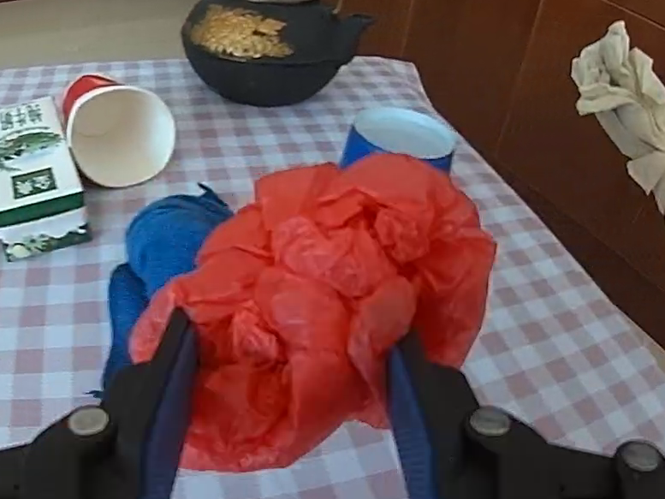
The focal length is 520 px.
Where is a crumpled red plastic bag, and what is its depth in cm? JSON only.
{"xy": [345, 266], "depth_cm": 10.4}
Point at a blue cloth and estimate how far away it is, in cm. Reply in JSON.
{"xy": [165, 249], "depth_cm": 22.1}
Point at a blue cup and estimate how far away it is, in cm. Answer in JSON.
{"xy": [400, 138], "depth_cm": 32.3}
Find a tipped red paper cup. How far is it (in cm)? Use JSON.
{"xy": [118, 138], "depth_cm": 32.7}
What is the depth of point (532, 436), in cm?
7.0
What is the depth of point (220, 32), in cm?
40.3
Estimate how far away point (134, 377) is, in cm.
8.8
